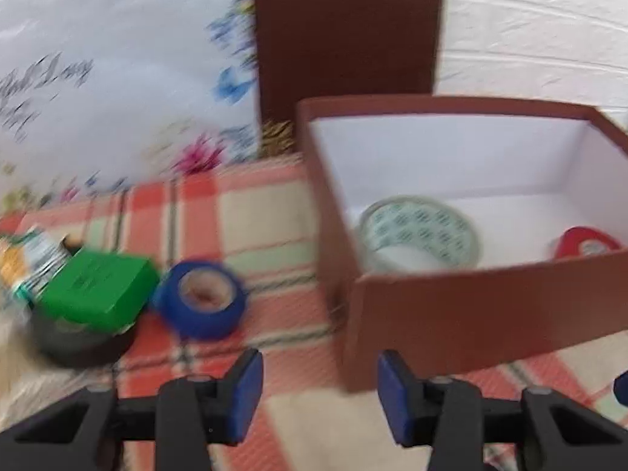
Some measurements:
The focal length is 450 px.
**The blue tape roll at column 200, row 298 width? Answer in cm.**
about 5.6 cm

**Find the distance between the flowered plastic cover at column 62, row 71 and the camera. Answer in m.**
about 0.331 m

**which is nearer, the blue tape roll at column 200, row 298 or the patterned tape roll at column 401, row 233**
the blue tape roll

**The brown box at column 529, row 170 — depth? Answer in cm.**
about 38.6 cm

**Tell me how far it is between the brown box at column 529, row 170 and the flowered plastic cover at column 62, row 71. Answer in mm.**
about 436 mm

